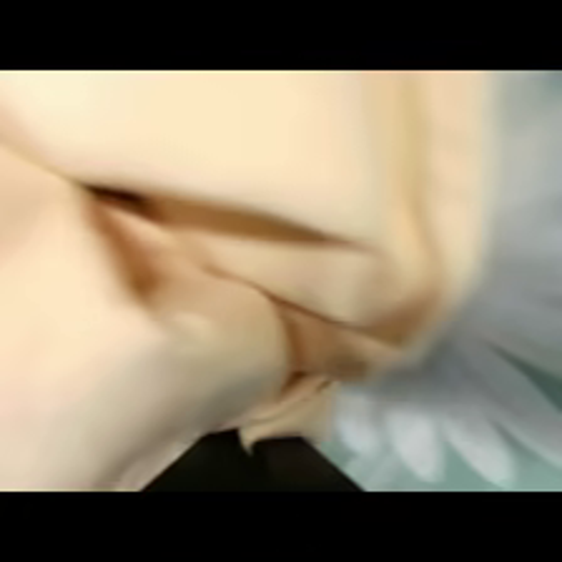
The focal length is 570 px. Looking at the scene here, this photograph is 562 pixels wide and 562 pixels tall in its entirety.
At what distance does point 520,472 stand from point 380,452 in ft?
0.13

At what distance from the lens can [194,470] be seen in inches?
5.49

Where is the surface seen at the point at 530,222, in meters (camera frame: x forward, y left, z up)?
(0.106, -0.052, 0.017)

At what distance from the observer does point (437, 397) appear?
0.468 ft

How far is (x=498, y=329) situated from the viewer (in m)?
0.12

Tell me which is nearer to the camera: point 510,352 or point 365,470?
point 510,352

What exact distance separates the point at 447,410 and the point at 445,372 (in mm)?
12

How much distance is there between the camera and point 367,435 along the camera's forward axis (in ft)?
0.55

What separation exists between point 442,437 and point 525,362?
35mm

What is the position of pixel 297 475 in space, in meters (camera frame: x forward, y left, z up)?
(0.139, -0.013, -0.039)

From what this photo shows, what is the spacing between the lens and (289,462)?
0.14 m

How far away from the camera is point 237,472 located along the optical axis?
140mm

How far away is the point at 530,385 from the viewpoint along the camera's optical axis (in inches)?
4.85

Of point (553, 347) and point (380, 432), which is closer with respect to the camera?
point (553, 347)

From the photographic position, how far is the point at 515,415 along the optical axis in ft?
0.43

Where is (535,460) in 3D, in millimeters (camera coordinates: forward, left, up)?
(133, -67, -34)

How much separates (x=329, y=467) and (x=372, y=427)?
24 millimetres

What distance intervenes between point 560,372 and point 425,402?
0.04m

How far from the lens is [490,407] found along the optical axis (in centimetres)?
13.3

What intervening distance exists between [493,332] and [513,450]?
0.107 feet
